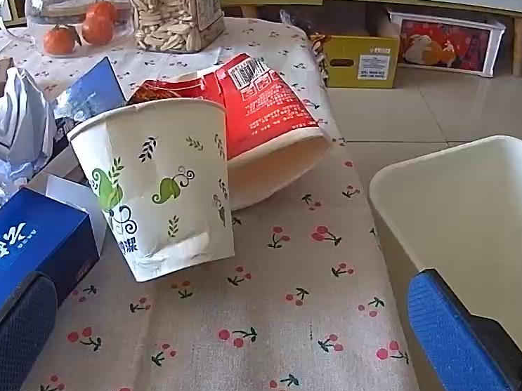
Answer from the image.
### Which side of the frame, left or right, holds the paper cup? Format: JSON
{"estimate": "left"}

### Suppose the photo fades out column by column, beginning on the right. Is the paper cup gone before the middle of the picture? Format: JSON
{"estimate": "no"}

